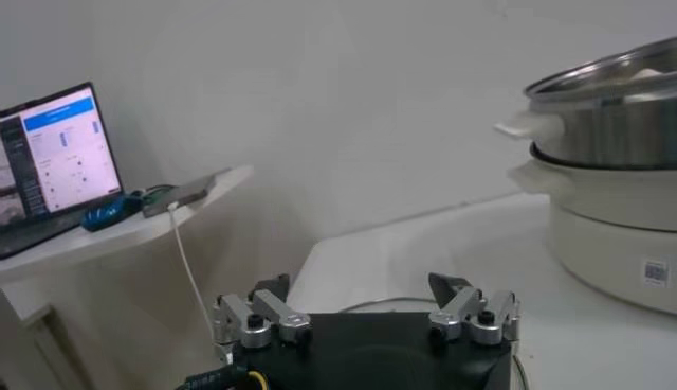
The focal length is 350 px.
Prompt: Could you tell me how far apart the surface at x=454, y=265 and the laptop located at x=53, y=159 really are?
Response: 82 centimeters

Prompt: If I'm looking through this camera, how far away is the laptop located at x=53, y=159?
Response: 72 centimeters

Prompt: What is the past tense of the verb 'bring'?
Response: The past tense of 'bring' is 'brought'.

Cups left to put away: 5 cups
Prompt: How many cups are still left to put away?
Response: There are 5 cups left to put away.

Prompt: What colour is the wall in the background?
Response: The wall is a plain greyish white.

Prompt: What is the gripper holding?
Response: Nothing that can be seen

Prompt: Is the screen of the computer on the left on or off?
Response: The screen is on and showing a page.

